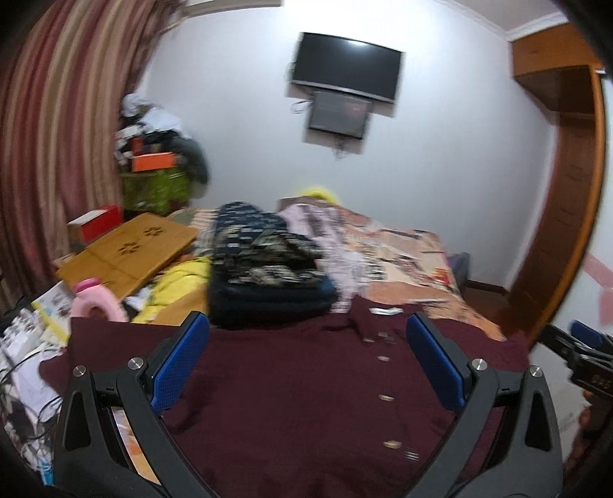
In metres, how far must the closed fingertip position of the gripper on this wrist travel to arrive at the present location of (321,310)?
0.333

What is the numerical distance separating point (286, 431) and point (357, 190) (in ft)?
5.157

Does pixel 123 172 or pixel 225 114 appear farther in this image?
pixel 225 114

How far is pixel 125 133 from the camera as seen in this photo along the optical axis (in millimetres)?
1206

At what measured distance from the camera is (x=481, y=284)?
5.873 feet

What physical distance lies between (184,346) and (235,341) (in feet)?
1.099

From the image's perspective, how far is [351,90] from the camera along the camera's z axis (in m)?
1.251

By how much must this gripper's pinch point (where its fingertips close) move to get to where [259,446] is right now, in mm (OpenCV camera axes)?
(-51, 176, 49)

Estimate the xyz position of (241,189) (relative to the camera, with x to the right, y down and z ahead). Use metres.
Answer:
(-0.496, -0.440, 1.678)

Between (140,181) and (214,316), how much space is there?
1347 mm

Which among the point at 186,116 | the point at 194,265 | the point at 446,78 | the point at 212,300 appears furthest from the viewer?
the point at 186,116

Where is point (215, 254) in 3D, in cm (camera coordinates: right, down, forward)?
(-14.4, 1.1, 34.7)

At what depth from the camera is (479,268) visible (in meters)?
1.741

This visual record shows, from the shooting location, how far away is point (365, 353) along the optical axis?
35.5 centimetres

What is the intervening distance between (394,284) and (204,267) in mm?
464

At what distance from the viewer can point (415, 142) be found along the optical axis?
140.5cm

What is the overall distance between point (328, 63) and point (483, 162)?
1.367 meters

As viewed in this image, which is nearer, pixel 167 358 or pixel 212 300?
pixel 167 358

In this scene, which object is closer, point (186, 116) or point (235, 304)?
point (235, 304)

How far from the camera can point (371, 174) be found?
154.3cm

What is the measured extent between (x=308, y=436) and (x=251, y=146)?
1.684 metres

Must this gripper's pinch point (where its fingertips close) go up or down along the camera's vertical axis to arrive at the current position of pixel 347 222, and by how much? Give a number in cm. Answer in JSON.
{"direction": "up", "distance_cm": 13.8}

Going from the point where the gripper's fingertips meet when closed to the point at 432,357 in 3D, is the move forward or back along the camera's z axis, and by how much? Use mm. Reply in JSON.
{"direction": "back", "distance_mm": 49}

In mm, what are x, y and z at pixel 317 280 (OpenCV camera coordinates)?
(16, 57, 412)

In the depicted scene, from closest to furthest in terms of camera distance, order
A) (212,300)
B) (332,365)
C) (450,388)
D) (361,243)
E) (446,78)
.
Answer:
(450,388), (332,365), (212,300), (361,243), (446,78)

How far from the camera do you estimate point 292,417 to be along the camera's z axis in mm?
225

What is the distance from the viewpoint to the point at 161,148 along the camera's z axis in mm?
1207
